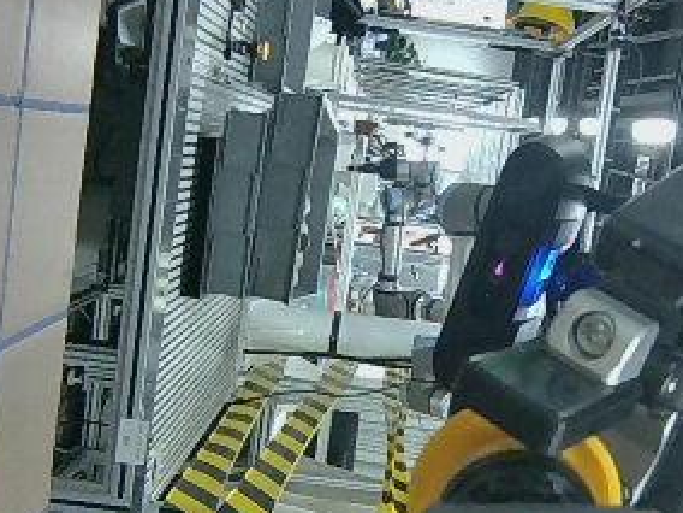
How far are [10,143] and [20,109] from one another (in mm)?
35

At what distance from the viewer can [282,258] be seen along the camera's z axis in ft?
7.12

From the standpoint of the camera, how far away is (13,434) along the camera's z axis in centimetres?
122.4

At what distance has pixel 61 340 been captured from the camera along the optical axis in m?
1.36

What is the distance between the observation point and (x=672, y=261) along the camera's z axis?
21.9 cm

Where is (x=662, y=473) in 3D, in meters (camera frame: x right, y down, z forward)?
(0.081, 0.054, 0.274)

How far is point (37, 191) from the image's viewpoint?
1.19m

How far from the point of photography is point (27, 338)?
122.5 centimetres

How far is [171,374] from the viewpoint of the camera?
6.955 feet

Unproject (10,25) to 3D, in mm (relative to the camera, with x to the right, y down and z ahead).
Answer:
(-298, -209, 1047)

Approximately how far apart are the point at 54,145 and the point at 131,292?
2.339ft

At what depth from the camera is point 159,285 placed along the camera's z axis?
6.382 feet

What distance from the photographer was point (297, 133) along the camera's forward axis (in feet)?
7.18

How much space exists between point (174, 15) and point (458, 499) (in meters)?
1.75

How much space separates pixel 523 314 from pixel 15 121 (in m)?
0.84

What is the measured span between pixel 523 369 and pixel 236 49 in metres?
2.19

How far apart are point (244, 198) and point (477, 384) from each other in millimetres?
1971

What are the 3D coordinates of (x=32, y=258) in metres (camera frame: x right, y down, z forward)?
(-0.324, 0.003, 1.208)
